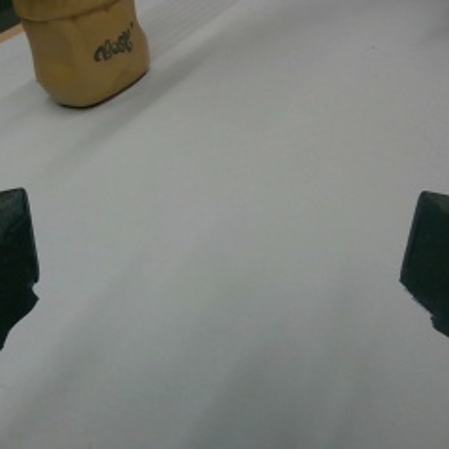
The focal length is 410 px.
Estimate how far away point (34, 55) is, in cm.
27.5
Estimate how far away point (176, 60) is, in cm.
32.1
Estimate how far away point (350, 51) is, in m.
0.285
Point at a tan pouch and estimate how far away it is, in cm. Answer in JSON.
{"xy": [86, 40], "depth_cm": 25.7}
